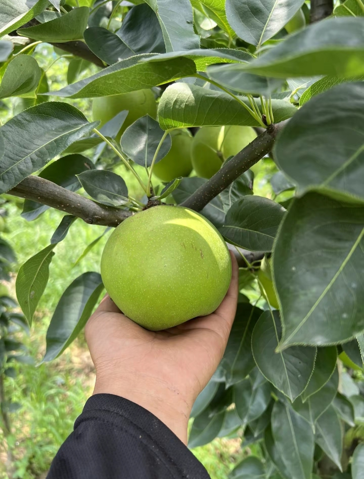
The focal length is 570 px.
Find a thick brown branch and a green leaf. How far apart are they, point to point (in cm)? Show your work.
Thick brown branch: pixel (68, 201), depth ≈ 40.0 cm
Green leaf: pixel (129, 76), depth ≈ 33.1 cm
Gap in the image plane ≈ 8.5 cm
Depth gap = 40.0 - 33.1 = 6.9 cm
Straight-line distance = sqrt(gap in the image plane^2 + depth gap^2) = sqrt(8.5^2 + 6.9^2) = 10.9 cm
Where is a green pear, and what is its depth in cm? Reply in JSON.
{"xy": [166, 266], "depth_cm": 38.7}
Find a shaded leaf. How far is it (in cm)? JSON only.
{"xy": [72, 312], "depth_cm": 49.5}
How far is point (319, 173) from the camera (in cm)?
27.3
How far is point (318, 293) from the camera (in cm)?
29.2
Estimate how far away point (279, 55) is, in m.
0.246
